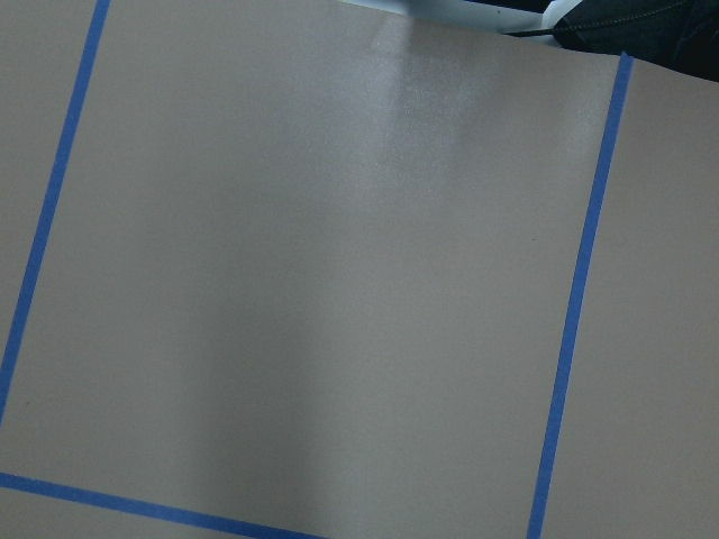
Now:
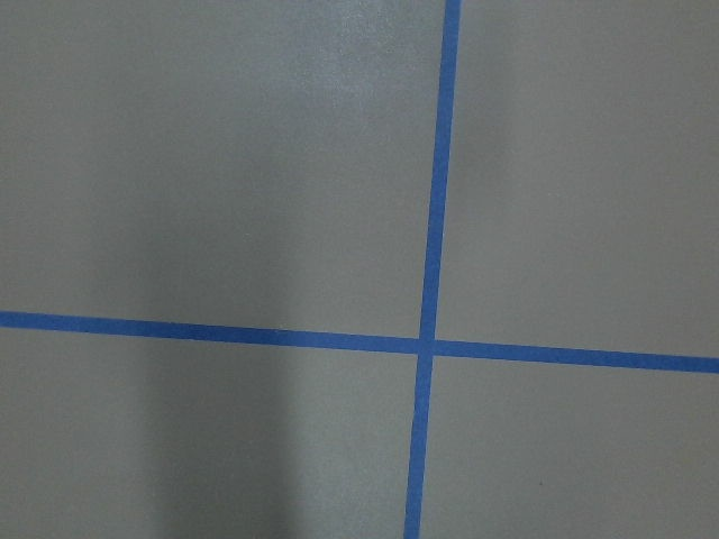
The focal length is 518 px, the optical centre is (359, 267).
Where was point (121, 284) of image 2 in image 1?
[268, 494]
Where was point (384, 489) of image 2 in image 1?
out of view
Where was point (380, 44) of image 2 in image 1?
[513, 314]
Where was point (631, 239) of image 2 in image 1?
[710, 508]
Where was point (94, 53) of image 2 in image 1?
[274, 293]
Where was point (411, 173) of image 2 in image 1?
[527, 427]
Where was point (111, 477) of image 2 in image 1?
out of view
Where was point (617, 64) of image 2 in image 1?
[711, 354]
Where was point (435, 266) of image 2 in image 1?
[539, 511]
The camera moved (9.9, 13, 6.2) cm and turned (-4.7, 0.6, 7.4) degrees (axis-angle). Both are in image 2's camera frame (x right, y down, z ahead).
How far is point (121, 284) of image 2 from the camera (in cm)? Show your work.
Same point in image 1: (268, 494)
Lens distortion: small
With the camera's turn undone = (268, 494) rotated by (4.7, -0.6, -7.4) degrees = (292, 455)
Disparity in x = 292 - 121 = 171 px
Pixels from centre = 292 - 359 = -67 px
Depth = (focal length * move right - pixels from centre * move ahead) / disparity = (518 * 9.9 - (-67) * 6.2) / 171 = (5128.2 - (-415.4)) / 171 = 5543.6 / 171 = 32.4 cm
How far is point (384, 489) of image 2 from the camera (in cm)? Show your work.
Same point in image 1: out of view, so can't triangulate
Depth by eye ~ 33.4 cm
